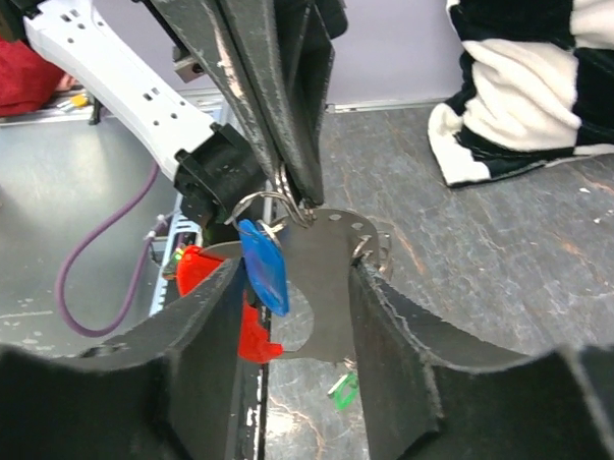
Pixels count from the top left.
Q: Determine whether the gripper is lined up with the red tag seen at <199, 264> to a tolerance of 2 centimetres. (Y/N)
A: N
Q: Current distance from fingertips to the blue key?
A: about 1.2 centimetres
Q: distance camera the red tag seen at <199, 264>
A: about 16.9 centimetres
